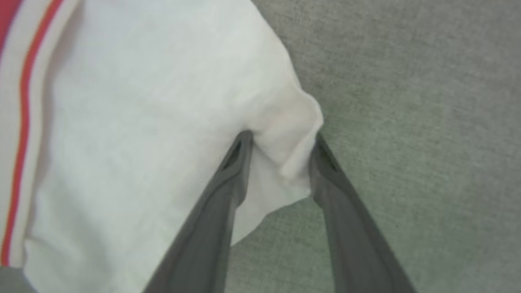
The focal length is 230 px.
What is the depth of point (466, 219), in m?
0.104
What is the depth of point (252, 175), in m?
0.101
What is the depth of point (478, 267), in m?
0.107
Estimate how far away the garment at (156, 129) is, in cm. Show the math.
Actual size ≈ 12.1 cm
Endpoints: (29, 116), (311, 146)
Apparent size = √((311 - 29)² + (146 - 116)²) = 284 px
Depth = focal length · actual size / apparent size = 230 · 12.1 / 284 = 9.8 cm
